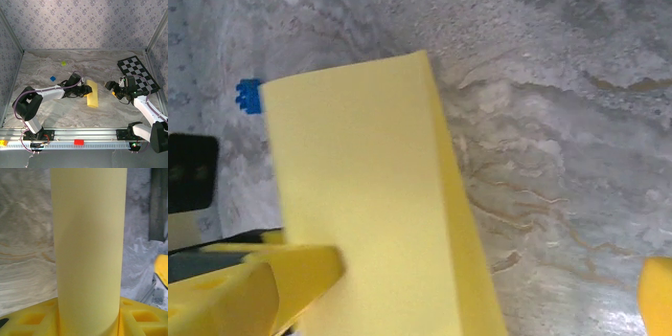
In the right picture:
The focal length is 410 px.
Question: What's the remaining forward stroke to the sheet seen at (380, 219)?
Answer: approximately 8 cm

Question: Camera view: the sheet seen at (380, 219) left or right of the gripper?
Answer: left

